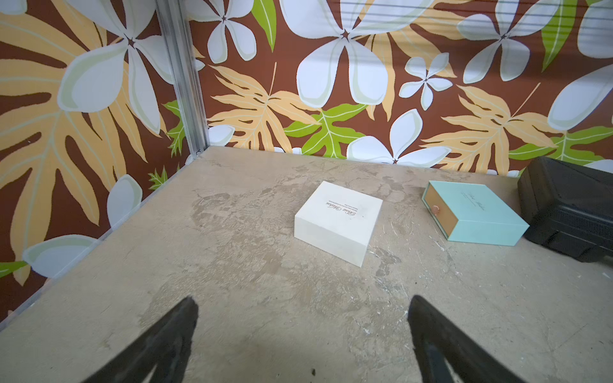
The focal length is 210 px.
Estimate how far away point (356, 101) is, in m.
0.456
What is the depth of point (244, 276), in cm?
23.8
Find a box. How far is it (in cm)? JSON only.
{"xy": [335, 220], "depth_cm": 26.5}
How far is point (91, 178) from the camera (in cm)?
30.1
